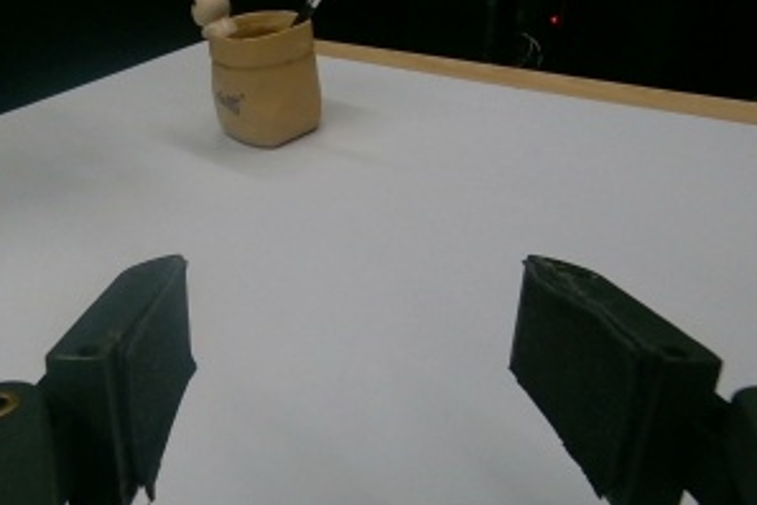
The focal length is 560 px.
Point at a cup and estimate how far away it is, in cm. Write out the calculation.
Pixel: (266, 82)
Edge pixels: (212, 67), (314, 57)
Size in the image = sqrt((314 - 212)^2 + (67 - 57)^2) = 102 px
Real size ≈ 7.0 cm
Depth = focal length * real size / size in the image = 560 * 7.0 / 102 = 38.4 cm
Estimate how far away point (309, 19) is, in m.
0.368
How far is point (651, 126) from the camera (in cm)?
35.5
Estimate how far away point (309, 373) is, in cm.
22.1
